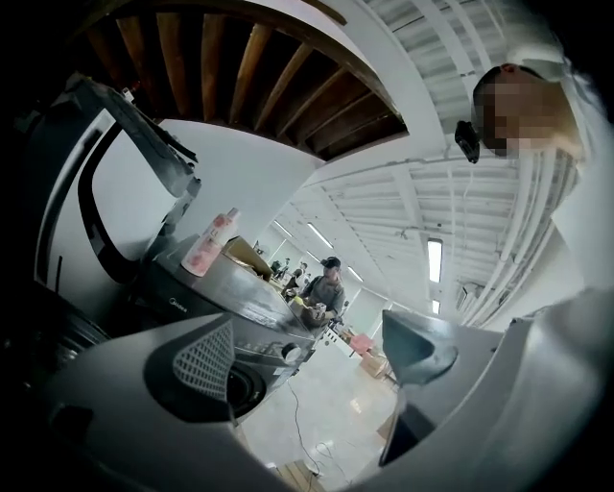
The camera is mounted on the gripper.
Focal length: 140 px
the machine at [239, 299] vs the surface at [395, 226] nearer: The machine at [239, 299].
